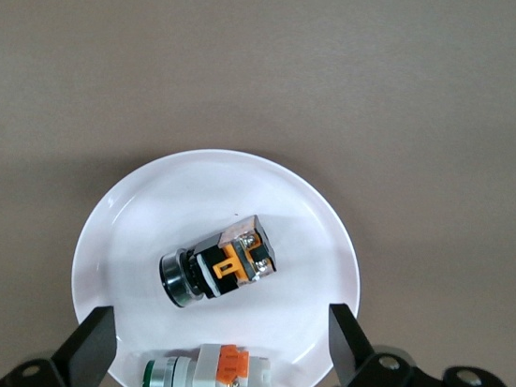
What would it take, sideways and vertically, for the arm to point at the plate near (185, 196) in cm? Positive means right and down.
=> -2.7, -4.0
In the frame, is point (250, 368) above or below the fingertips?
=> below
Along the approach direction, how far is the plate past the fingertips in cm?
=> 7.8
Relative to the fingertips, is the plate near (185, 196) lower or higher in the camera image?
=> higher
